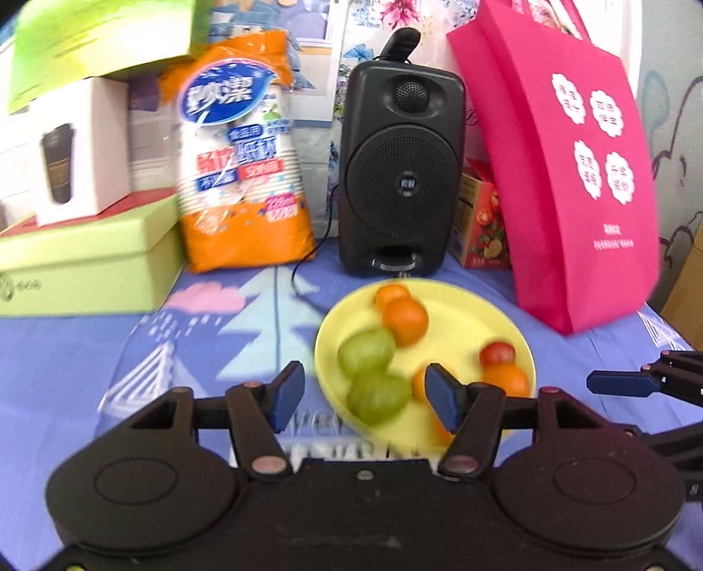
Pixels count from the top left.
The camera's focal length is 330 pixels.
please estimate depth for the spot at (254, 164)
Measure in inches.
That's 12.8 inches.
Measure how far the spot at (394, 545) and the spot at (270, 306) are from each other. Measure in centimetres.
I get 29.8 centimetres.
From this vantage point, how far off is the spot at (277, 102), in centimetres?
The camera is 31.9 centimetres from the spot at (277, 102).
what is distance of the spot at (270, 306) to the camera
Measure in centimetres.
Estimated at 32.3 centimetres.
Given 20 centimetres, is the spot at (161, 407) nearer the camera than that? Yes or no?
yes
